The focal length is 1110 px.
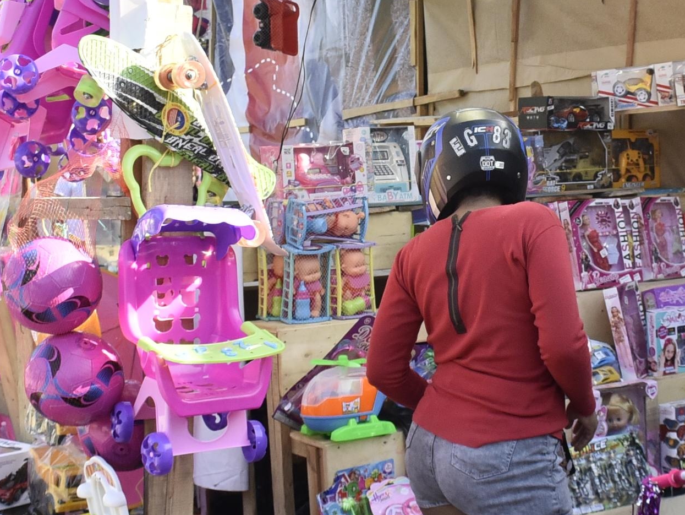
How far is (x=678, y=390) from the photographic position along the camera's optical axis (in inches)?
185

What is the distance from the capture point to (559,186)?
5.63 m

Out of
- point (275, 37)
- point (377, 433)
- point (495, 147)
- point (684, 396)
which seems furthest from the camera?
point (275, 37)

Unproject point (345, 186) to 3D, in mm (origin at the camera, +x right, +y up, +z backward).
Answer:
(20, 279, -4427)

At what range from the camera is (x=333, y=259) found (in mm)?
4323

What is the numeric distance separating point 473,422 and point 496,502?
0.21 m

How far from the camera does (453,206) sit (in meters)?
2.97

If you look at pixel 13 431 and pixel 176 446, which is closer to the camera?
pixel 176 446

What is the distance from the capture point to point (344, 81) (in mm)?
8829

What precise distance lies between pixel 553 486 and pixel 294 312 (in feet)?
5.55

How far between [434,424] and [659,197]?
9.82 feet

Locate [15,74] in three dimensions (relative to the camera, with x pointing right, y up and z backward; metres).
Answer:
(-1.06, 0.60, -3.83)

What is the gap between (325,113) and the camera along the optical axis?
29.7 feet

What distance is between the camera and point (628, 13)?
6130mm

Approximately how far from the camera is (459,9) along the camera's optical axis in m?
7.34

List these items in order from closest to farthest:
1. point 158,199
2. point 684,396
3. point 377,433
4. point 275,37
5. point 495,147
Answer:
1. point 495,147
2. point 158,199
3. point 377,433
4. point 684,396
5. point 275,37

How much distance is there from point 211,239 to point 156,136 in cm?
34

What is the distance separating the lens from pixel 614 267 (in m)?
5.13

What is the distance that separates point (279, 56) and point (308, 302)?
305cm

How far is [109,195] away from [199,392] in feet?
2.51

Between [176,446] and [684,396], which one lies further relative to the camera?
[684,396]

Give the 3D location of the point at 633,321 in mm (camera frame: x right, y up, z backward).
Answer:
(1292, -284, -4797)

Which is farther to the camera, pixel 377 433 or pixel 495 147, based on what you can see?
pixel 377 433
